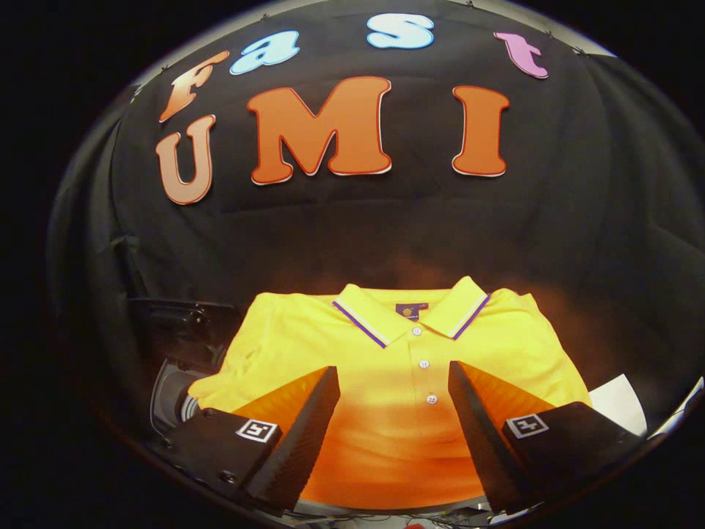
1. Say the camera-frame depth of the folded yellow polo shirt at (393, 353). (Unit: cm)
24.5 cm
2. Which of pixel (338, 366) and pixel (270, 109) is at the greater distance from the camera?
pixel (270, 109)
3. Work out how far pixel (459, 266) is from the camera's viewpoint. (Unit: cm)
71.8 cm
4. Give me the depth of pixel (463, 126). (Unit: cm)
49.3 cm
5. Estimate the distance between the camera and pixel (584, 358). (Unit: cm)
66.2 cm
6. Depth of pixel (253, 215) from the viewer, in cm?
66.6 cm
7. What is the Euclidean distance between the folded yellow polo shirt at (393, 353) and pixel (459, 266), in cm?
56.9 cm
